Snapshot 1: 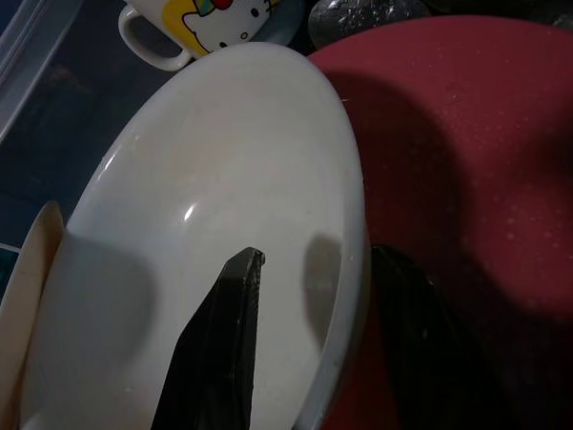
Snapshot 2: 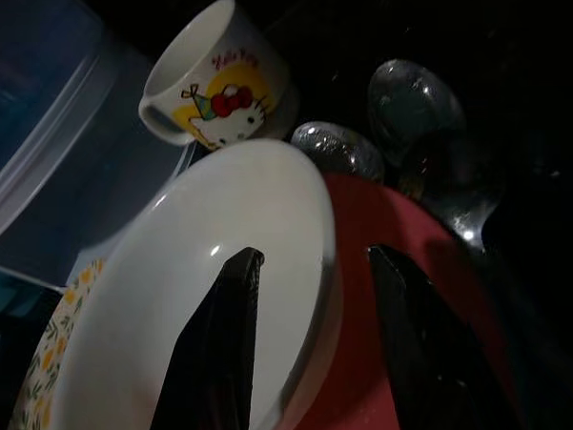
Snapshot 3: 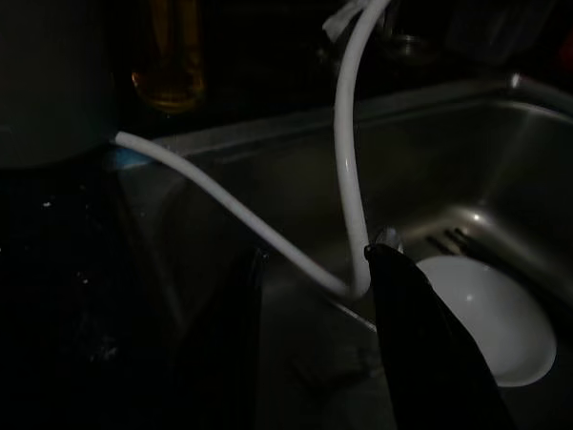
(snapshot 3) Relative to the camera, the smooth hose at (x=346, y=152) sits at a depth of 219mm.
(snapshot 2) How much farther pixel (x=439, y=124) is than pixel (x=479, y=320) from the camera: 52mm.
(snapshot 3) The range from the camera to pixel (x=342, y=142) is 220mm.
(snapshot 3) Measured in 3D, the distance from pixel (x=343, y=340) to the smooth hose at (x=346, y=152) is 273mm.
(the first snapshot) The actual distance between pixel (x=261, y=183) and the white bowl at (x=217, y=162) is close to 26mm.
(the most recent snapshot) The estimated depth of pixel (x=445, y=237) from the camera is 547mm.
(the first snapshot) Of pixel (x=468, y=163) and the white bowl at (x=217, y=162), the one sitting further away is the white bowl at (x=217, y=162).
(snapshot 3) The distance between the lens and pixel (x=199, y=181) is 296mm.
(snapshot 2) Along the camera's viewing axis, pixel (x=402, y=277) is 81mm out.
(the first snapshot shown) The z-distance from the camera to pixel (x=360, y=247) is 77mm.
